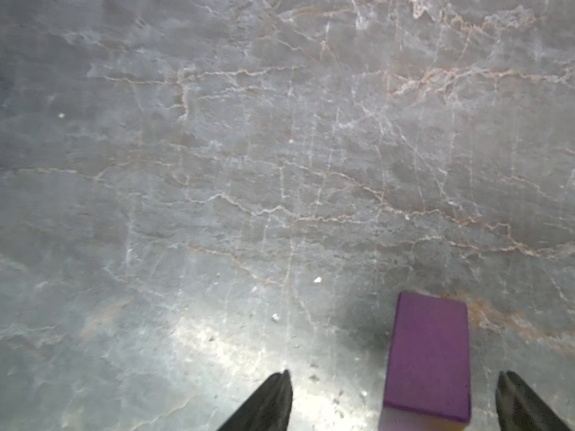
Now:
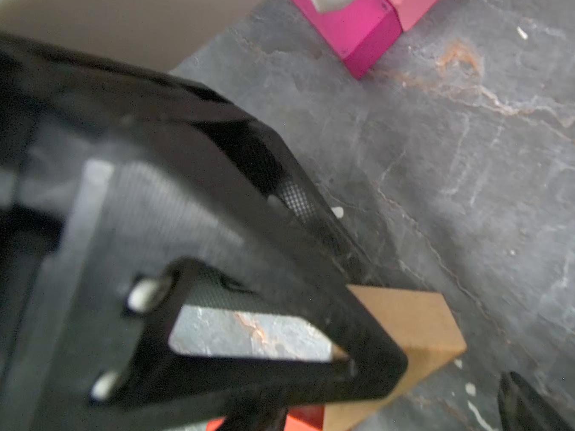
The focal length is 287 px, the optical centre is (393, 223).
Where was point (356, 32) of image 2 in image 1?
out of view
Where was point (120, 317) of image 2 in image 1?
out of view
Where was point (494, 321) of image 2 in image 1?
out of view
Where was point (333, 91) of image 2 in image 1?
out of view
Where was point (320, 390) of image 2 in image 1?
moved
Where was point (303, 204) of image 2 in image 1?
out of view
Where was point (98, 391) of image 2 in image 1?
out of view
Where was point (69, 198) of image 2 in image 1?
out of view
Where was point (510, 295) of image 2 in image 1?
out of view
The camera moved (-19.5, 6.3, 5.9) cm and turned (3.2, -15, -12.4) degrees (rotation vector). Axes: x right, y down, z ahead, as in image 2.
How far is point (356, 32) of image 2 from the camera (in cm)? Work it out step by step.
Same point in image 1: out of view, so can't triangulate
Estimated depth ≈ 12.0 cm
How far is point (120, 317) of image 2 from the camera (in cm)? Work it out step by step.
Same point in image 1: out of view, so can't triangulate
Estimated depth ≈ 5.0 cm
